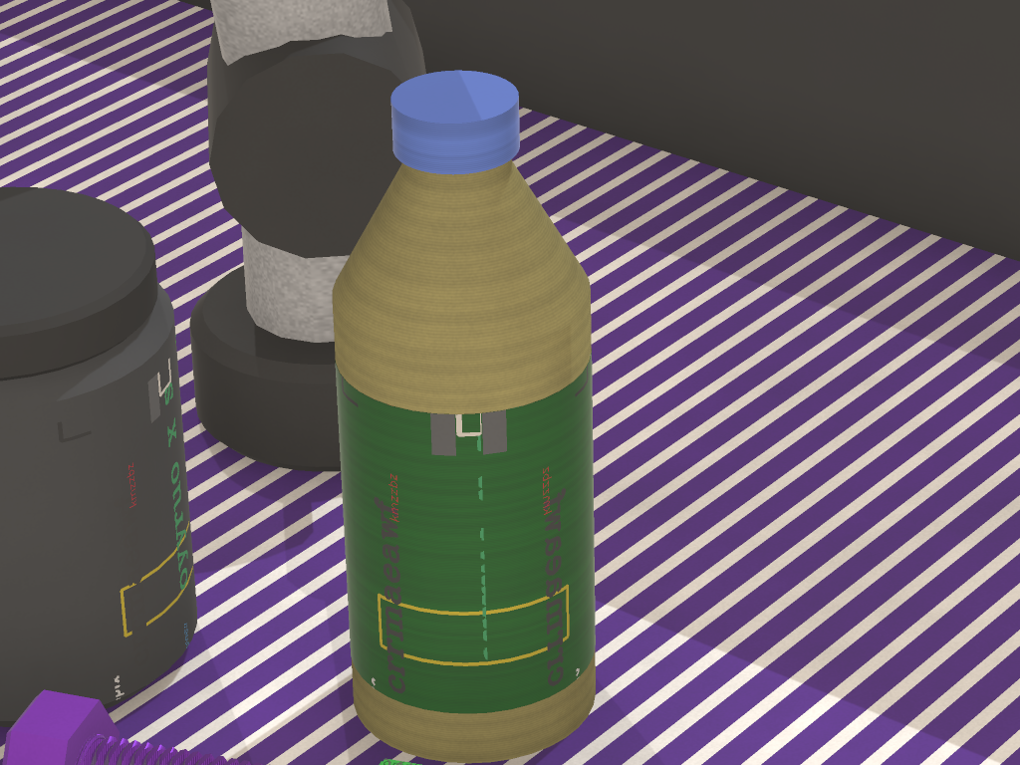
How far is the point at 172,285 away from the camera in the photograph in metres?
1.107

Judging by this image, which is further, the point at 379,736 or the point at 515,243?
the point at 379,736

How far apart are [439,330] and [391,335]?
0.039 feet

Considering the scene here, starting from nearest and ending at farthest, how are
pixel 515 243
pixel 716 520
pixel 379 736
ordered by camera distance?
pixel 515 243
pixel 379 736
pixel 716 520

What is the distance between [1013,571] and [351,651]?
186mm

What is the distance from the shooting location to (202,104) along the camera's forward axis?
1.226m

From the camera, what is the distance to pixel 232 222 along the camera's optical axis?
114.4cm

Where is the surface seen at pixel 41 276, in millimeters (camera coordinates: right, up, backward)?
(-115, 26, -861)

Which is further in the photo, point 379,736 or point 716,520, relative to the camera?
point 716,520

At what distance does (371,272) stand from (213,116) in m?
0.150

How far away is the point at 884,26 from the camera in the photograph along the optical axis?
43.73 inches

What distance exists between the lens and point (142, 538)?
2.891 feet

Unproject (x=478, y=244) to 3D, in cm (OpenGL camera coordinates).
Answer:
(-0.7, 3.2, -82.0)

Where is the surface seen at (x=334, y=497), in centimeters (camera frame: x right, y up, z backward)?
(-5.0, -3.2, -99.1)

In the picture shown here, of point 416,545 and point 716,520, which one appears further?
point 716,520

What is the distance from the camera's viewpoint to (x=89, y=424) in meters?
0.854

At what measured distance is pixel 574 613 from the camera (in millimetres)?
871

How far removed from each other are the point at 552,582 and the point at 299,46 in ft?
0.587

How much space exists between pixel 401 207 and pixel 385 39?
0.495ft

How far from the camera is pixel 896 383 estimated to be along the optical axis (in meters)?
1.041

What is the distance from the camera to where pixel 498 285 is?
82.1 centimetres

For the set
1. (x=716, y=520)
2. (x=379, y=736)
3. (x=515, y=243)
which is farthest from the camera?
(x=716, y=520)

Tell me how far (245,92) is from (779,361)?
0.655 ft
